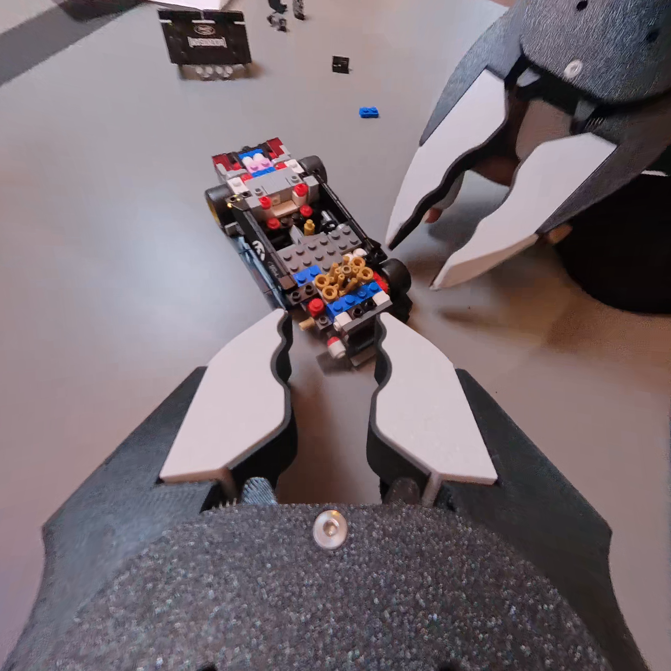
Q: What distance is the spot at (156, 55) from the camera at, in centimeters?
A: Around 24.3cm.
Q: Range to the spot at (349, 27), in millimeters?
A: Around 301mm.
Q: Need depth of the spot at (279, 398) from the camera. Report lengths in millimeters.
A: Around 80mm.
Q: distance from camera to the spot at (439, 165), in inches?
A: Around 6.0in.
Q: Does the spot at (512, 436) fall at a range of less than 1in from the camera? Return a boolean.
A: False
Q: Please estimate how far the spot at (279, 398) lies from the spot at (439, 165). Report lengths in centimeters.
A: Around 15.1cm.
